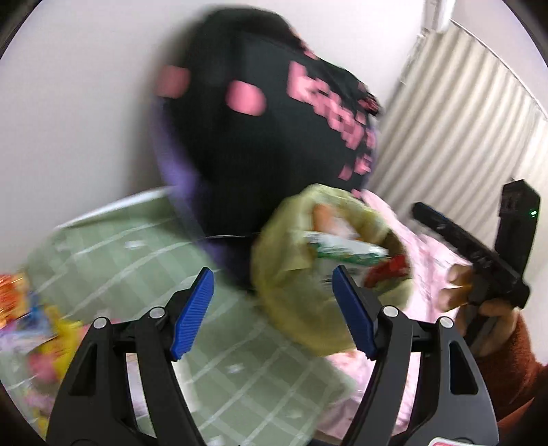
Looking at this photo, what's the depth of point 274,96?
Options: 115mm | 59mm | 224mm | 436mm
224mm
Looking at this photo, what's the depth of point 401,186?
Options: 962mm | 545mm | 1696mm | 309mm
1696mm
Looking at this photo, what's the depth of point 388,110?
Options: 1512mm | 2390mm | 3777mm | 957mm
1512mm
Looking at this photo, what's the depth of point 403,183?
Options: 2391mm | 820mm | 1171mm | 1673mm
1673mm
Looking at this photo, what's the depth of point 181,329?
Options: 102mm | 67mm
67mm
Looking at this photo, what's the depth of point 142,78?
Options: 99mm | 39mm | 62mm | 159mm
159mm
